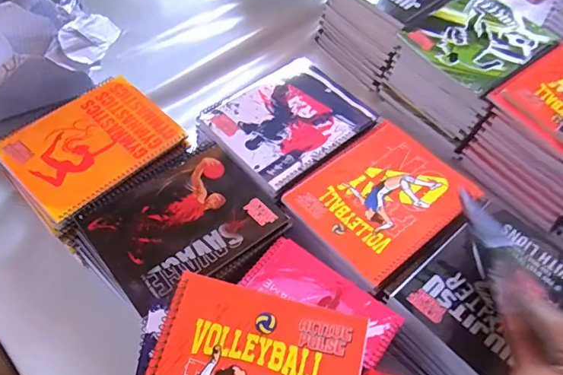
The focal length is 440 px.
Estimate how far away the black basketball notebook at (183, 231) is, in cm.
51.7
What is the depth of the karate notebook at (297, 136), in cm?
60.1
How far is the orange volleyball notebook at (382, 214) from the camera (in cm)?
54.5
